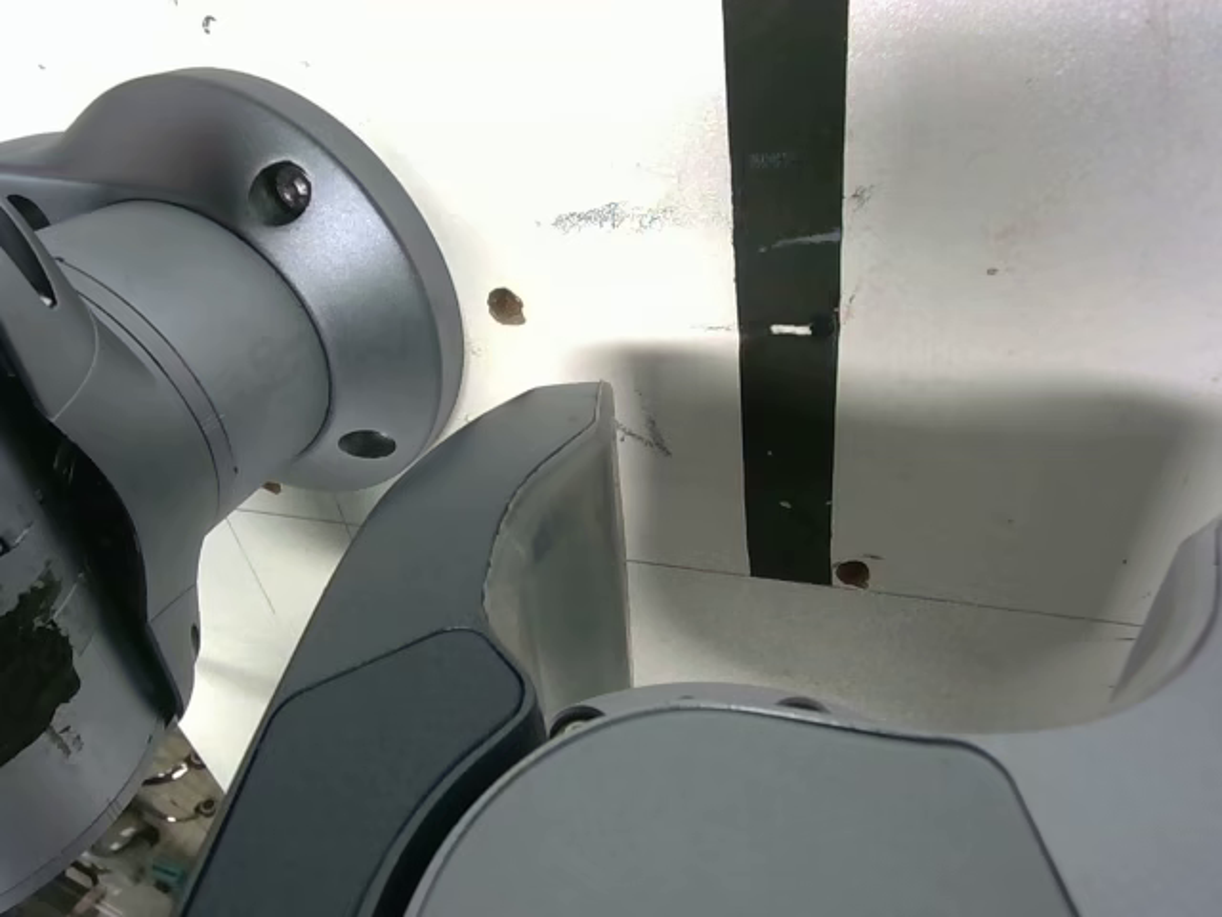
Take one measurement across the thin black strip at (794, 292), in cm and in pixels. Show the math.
True span ≈ 1.9 cm
Opposite edges: (737, 292), (839, 292)
Span in pixels = 839 − 737 = 102 px
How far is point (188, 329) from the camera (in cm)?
13.7
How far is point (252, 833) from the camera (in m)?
0.060
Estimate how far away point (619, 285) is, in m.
0.156
